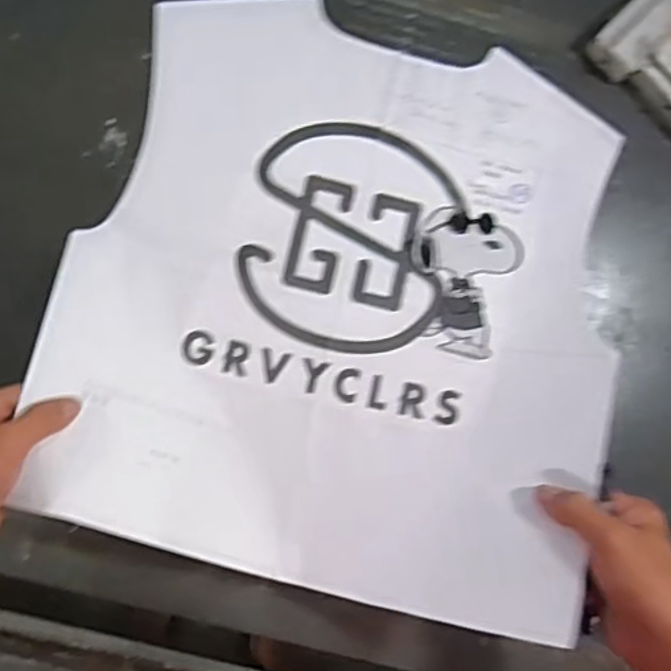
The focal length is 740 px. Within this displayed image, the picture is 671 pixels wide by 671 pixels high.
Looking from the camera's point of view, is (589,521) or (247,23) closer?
(589,521)

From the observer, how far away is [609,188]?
648 millimetres

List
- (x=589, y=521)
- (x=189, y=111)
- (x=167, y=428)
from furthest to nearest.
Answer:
1. (x=189, y=111)
2. (x=167, y=428)
3. (x=589, y=521)

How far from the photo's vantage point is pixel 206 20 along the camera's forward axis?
60.8 centimetres

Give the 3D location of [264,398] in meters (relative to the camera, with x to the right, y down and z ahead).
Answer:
(-0.056, 0.050, 0.583)

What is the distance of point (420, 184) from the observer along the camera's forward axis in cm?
62.9

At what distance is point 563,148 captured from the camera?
2.091 feet

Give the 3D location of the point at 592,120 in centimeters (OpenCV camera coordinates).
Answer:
(20.5, -17.1, 64.5)

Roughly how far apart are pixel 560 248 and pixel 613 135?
104mm

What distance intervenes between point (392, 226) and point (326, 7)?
183mm

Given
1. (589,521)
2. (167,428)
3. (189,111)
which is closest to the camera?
(589,521)

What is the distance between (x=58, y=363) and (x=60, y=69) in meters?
0.24

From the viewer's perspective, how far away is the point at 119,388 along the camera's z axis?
0.54 m

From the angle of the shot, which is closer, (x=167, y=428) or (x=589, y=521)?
(x=589, y=521)

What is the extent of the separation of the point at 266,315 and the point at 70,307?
0.499 ft

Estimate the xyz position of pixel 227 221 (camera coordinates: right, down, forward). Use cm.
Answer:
(-8.8, -9.1, 60.3)

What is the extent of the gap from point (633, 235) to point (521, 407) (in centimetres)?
18.6

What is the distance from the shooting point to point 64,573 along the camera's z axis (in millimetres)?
550

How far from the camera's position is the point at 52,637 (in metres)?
0.56

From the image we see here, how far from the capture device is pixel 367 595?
0.54m

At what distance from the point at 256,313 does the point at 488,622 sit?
28.6cm

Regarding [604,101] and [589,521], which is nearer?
[589,521]

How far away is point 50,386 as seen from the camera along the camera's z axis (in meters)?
0.51
